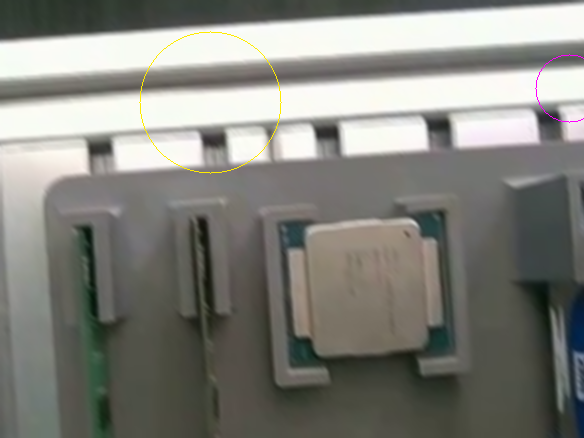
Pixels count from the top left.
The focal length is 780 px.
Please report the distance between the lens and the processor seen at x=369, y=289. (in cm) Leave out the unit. 25.5
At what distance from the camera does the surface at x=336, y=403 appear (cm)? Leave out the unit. 26.3
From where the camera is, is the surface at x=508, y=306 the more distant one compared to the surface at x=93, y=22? no
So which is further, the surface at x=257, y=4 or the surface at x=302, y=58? surface at x=257, y=4
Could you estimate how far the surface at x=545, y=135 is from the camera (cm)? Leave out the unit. 29.2
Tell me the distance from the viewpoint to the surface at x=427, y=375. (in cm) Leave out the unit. 26.8
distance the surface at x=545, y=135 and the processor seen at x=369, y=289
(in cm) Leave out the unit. 9.3
